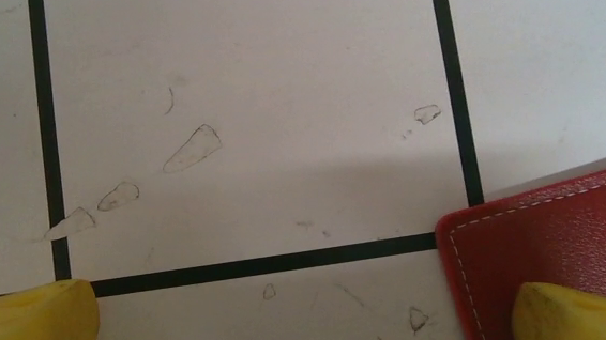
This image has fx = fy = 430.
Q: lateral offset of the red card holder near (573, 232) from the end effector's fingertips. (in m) Right: 0.063m
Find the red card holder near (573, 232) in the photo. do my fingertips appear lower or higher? Lower
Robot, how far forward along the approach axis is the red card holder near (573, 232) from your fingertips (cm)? 1.1cm
